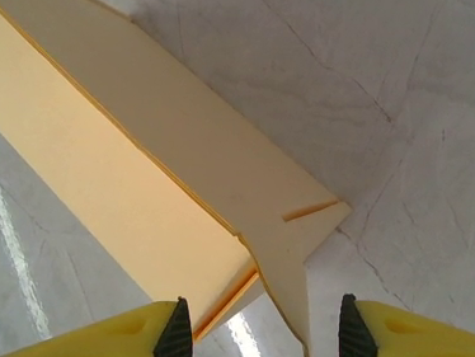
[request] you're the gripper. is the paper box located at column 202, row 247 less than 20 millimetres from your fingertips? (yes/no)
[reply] No
